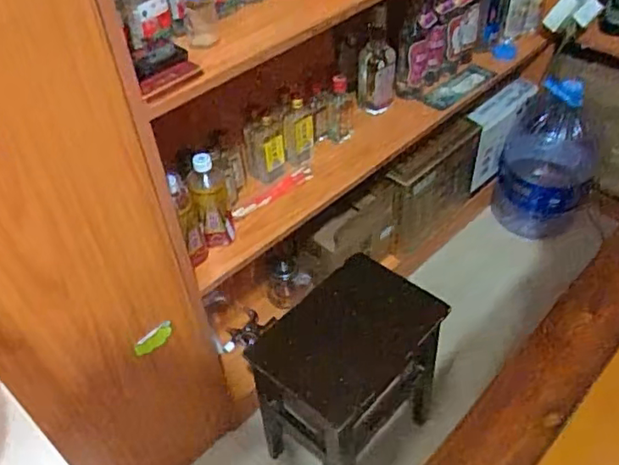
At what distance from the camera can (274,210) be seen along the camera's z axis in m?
1.163

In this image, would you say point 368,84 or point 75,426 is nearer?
point 75,426

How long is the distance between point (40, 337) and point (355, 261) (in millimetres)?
585

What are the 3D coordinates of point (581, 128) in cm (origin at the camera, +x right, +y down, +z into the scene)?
(76.9, -29.4, 170.2)

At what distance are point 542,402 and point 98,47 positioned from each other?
0.631 meters

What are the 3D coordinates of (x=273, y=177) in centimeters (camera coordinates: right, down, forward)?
(-7.6, -11.5, 124.7)

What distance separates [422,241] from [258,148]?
85.5 centimetres

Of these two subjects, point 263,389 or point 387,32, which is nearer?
point 263,389

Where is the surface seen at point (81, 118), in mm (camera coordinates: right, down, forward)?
(-305, -153, 793)

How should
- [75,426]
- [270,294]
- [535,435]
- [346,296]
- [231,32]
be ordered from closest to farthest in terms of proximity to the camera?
[535,435] < [231,32] < [75,426] < [346,296] < [270,294]

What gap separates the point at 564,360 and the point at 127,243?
668 mm

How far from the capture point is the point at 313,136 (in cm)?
128.5

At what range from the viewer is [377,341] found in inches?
43.20

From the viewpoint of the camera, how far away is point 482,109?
66.61 inches

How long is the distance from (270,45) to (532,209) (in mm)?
1169

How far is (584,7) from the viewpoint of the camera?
5.168 feet

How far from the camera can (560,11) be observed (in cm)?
159.8

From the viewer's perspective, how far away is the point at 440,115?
1413 mm

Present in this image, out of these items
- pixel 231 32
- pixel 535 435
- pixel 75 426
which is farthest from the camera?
pixel 75 426

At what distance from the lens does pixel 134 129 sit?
0.814 metres

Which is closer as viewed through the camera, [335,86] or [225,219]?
[225,219]

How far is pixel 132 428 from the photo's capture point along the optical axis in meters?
1.113

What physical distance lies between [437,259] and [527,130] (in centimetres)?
46.3
